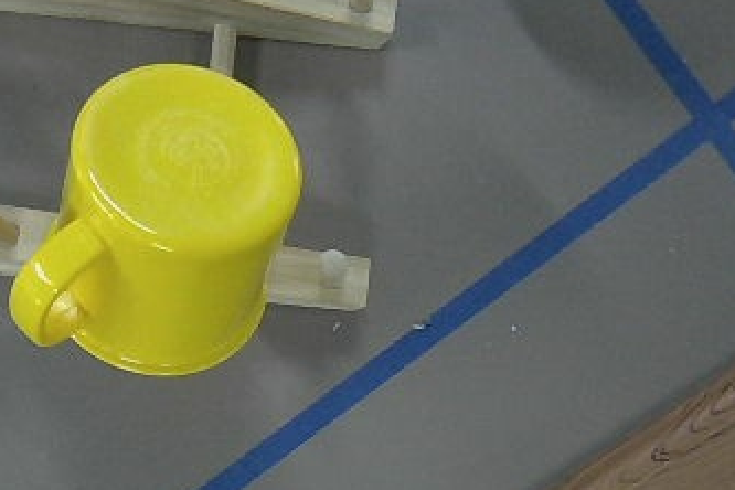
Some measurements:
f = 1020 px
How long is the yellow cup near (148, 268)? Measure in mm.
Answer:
95
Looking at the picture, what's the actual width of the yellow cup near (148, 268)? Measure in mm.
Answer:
60
